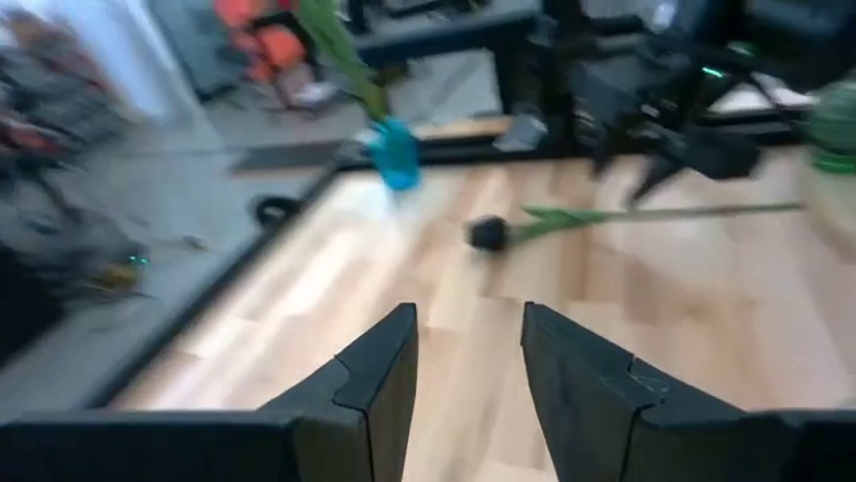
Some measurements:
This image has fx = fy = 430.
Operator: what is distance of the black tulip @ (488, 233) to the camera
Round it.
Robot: 47 centimetres
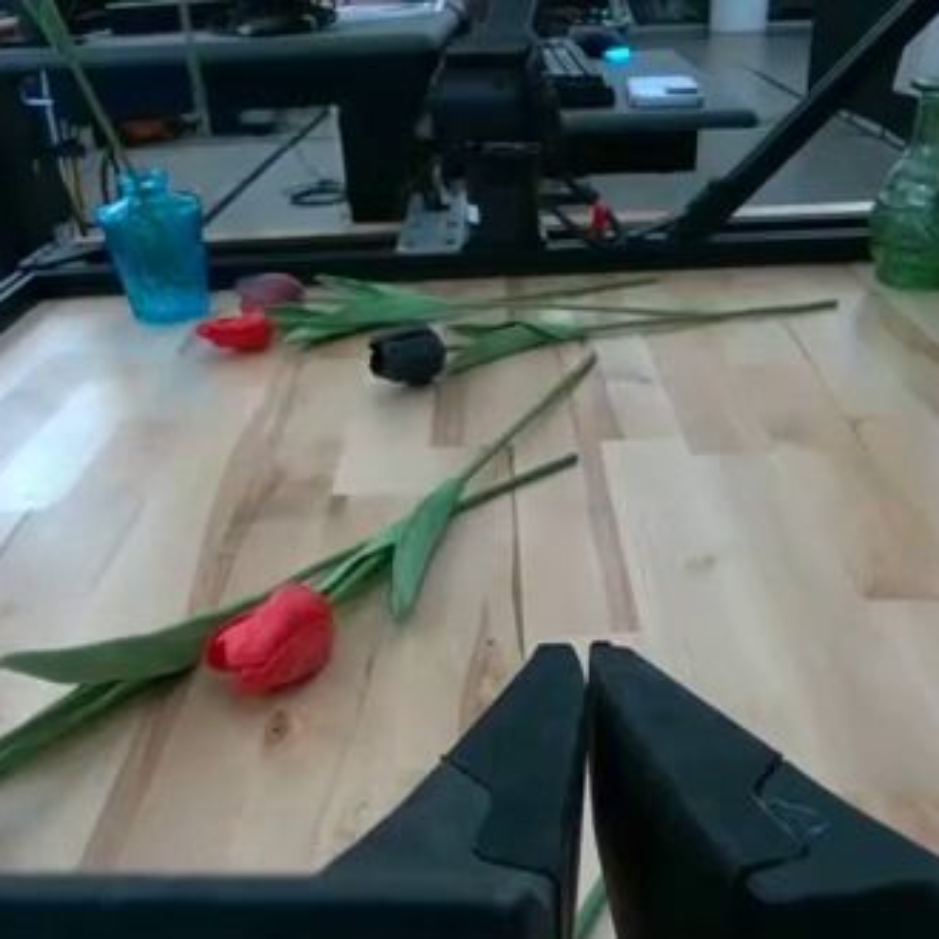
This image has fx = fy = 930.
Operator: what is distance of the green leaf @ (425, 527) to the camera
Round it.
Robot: 40 centimetres
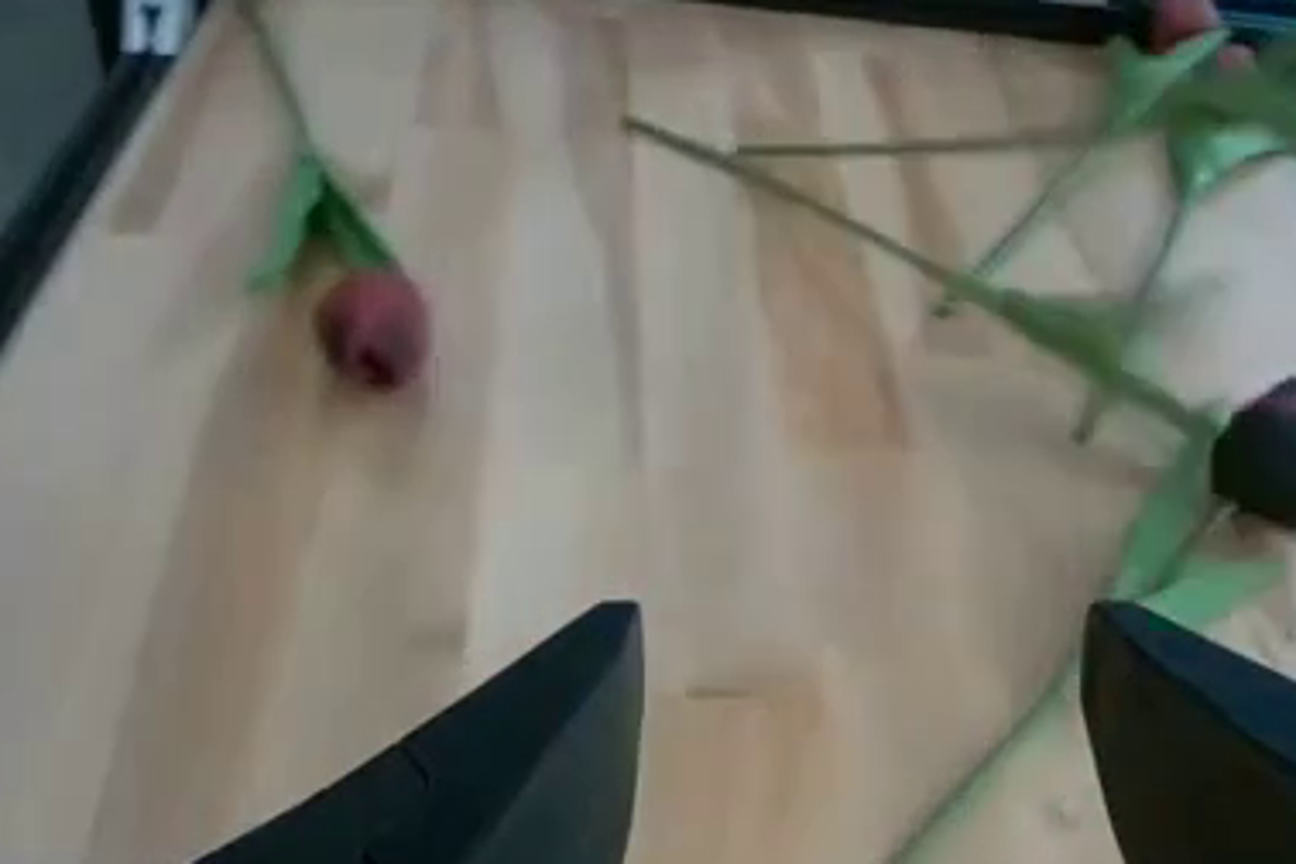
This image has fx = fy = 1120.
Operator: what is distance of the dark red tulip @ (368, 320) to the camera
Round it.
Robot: 32 centimetres
